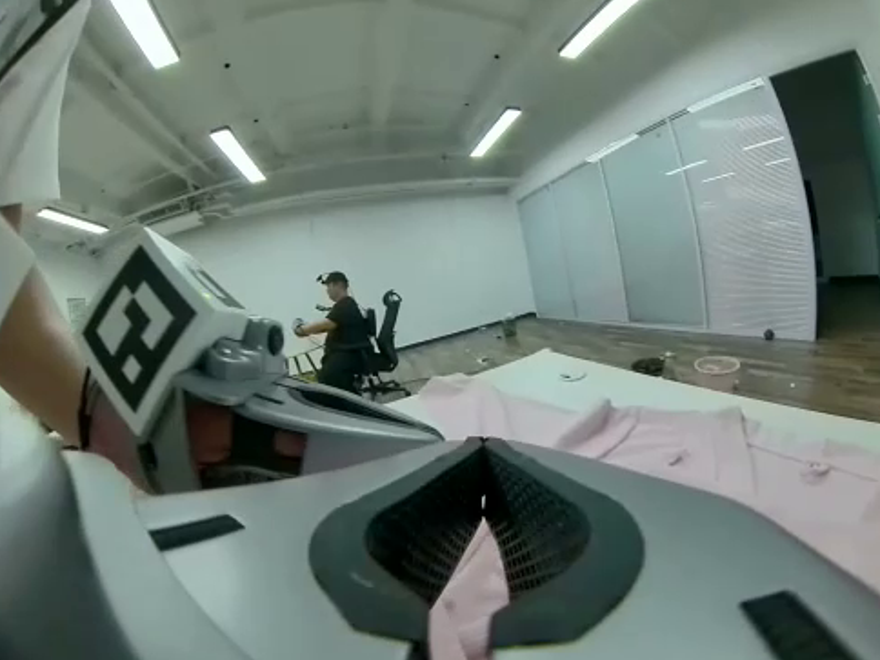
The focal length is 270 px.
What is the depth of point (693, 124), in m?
2.00
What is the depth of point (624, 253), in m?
3.21
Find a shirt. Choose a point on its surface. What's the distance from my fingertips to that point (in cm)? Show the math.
Where the fingertips would meet: at (465, 433), depth ≈ 10.7 cm
Shirt: at (351, 333), depth ≈ 192.8 cm
Ahead = object depth - fingertip depth = 192.8 - 10.7 = 182.1 cm
Right of the fingertips ≈ -96.9 cm
Down from the fingertips ≈ 16.2 cm
Distance = sqrt(ahead^2 + right^2 + down^2) = sqrt(182.1^2 + (-96.9)^2 + 16.2^2) = 206.9 cm
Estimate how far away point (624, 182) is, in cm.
291.7
